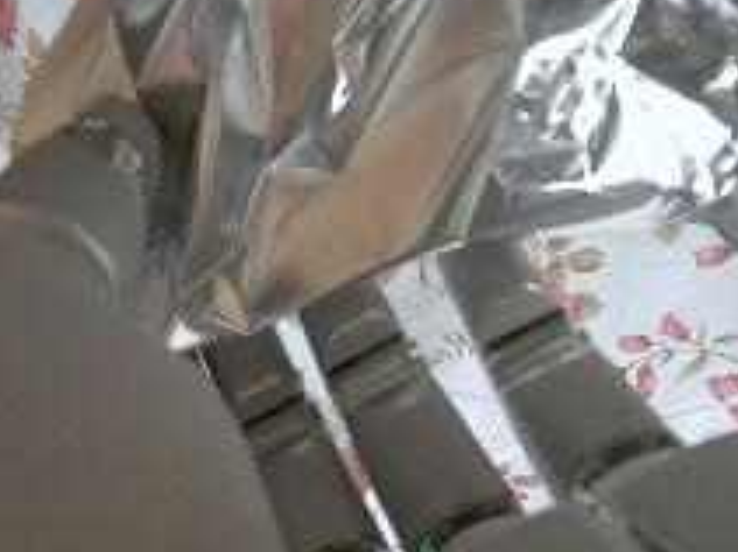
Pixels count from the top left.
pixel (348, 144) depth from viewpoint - 11.0 centimeters.
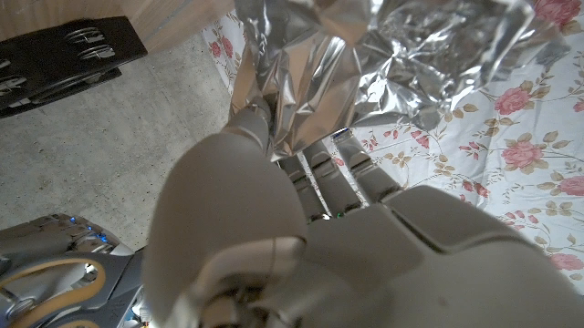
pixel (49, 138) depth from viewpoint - 58.4 centimeters.
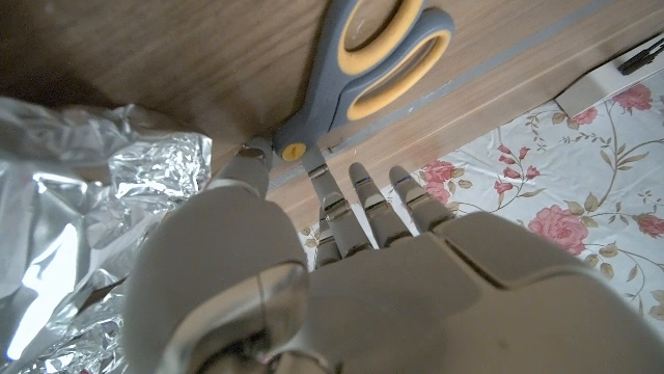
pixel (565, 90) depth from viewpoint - 40.5 centimeters.
